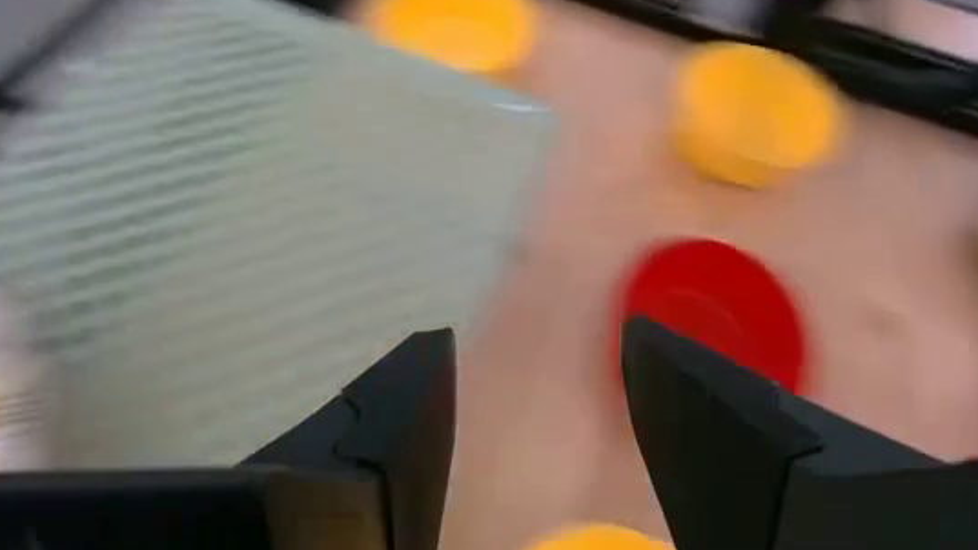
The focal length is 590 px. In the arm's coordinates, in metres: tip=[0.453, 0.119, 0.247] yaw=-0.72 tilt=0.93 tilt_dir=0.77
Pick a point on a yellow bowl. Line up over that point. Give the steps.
Yellow bowl: pixel (450, 11)
Spot straight below the gripper: (471, 467)
Gap right in the picture: about -0.012 m
Gap up in the picture: about 0.367 m
Picture right, in the arm's axes = (cos(yaw), sin(yaw)) = (cos(-0.72), sin(-0.72)) = (0.752, -0.659)
Picture up, in the arm's axes = (-sin(yaw), cos(yaw)) = (0.659, 0.752)
Move = gap right * picture right + gap up * picture up = -0.012 * (0.752, -0.659) + 0.367 * (0.659, 0.752) = (0.233, 0.284) m
New position = tip + move = (0.453, 0.119) + (0.233, 0.284) = (0.686, 0.403) m
Length of the move = sqrt(0.233^2 + 0.284^2) = 0.367 m
Lined up to begin with (within 0.02 m)? 0.367 >= 0.02, so no
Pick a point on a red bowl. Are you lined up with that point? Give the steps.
Red bowl: pixel (702, 288)
Spot straight below the gripper: (471, 467)
Gap right in the picture: about 0.158 m
Gap up in the picture: about 0.135 m
Picture right, in the arm's axes = (cos(yaw), sin(yaw)) = (cos(-0.72), sin(-0.72)) = (0.752, -0.659)
Picture up, in the arm's axes = (-sin(yaw), cos(yaw)) = (0.659, 0.752)
Move = gap right * picture right + gap up * picture up = 0.158 * (0.752, -0.659) + 0.135 * (0.659, 0.752) = (0.208, -0.003) m
New position = tip + move = (0.453, 0.119) + (0.208, -0.003) = (0.661, 0.116) m
Length of the move = sqrt(0.208^2 + (-0.003)^2) = 0.208 m
Lined up (within 0.02 m)? 0.208 >= 0.02, so no
